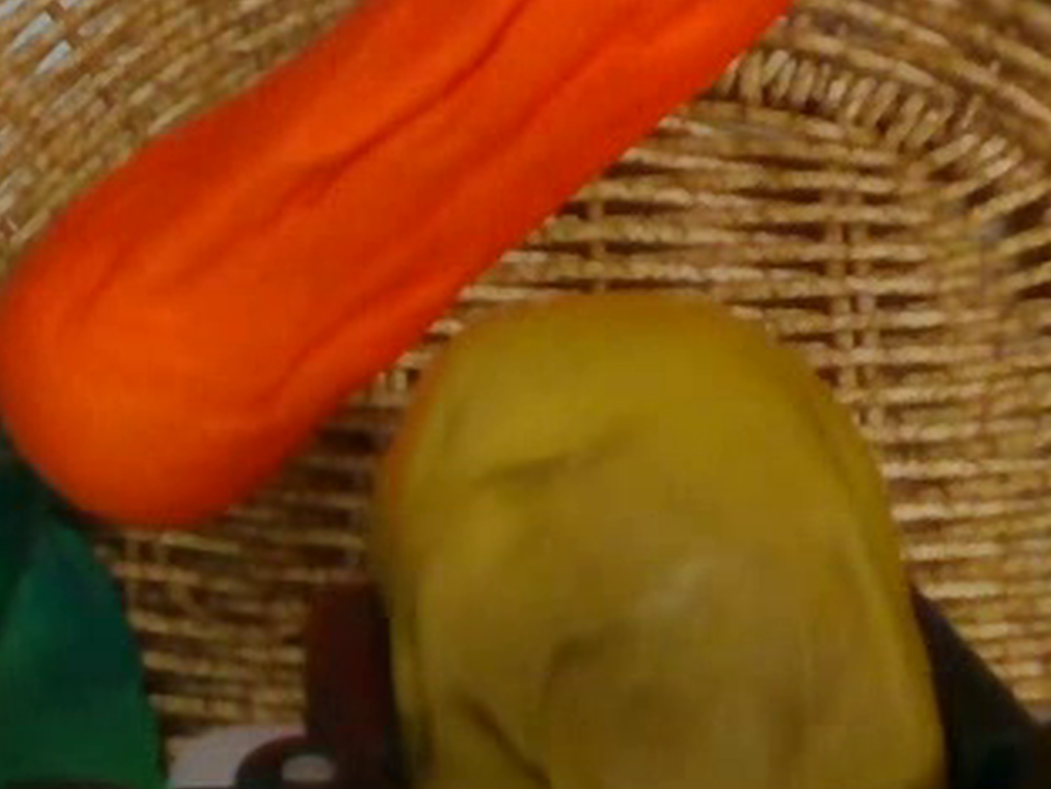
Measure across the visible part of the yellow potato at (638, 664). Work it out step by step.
True size ≈ 4.1 cm
Edges: (397, 705), (911, 619)
Size in the image = √((911 − 397)² + (705 − 619)²) = 521 px
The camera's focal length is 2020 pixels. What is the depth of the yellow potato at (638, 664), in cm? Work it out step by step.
Depth = focal length × true size ÷ size in the image = 2020 × 4.1 ÷ 521 = 15.9 cm
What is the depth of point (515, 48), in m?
0.214
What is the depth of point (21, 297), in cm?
24.1
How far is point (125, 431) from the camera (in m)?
0.235
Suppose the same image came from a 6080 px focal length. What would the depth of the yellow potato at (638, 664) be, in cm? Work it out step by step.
Depth = focal length × true size ÷ size in the image = 6080 × 4.1 ÷ 521 = 47.8 cm
